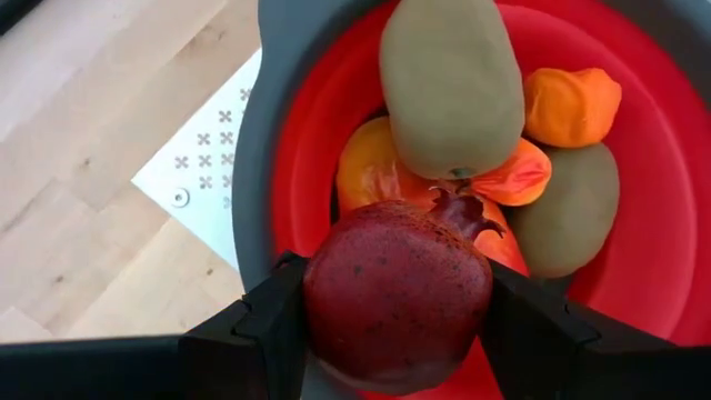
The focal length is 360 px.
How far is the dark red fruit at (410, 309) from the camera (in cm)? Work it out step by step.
Physical span ~ 4.1 cm
Opposite edges: (310, 259), (472, 340)
Span in pixels = sqrt((472 - 310)**2 + (340 - 259)**2) = 181 px
Depth = focal length * physical span / span in pixels = 360 * 4.1 / 181 = 8.2 cm
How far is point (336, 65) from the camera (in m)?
0.134
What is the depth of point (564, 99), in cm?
14.9
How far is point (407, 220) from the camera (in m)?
0.084
